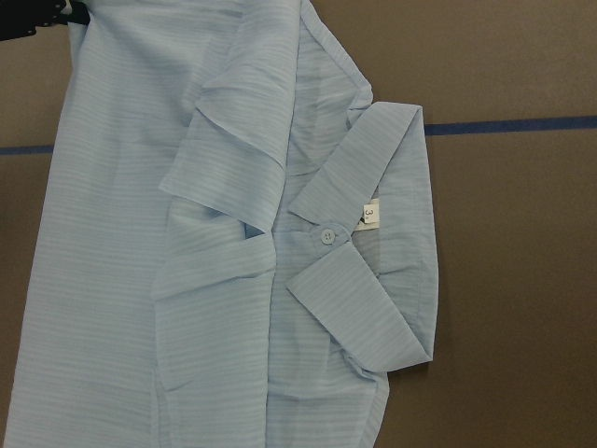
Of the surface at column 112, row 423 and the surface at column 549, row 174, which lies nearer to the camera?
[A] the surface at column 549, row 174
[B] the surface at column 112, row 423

[A]

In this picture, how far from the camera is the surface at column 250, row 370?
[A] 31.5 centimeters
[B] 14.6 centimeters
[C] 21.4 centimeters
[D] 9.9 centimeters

[A]

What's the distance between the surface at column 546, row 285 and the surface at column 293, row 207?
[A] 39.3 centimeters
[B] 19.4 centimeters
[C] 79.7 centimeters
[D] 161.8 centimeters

[B]

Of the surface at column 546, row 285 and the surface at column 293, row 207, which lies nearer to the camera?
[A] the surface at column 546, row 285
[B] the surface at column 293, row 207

[A]

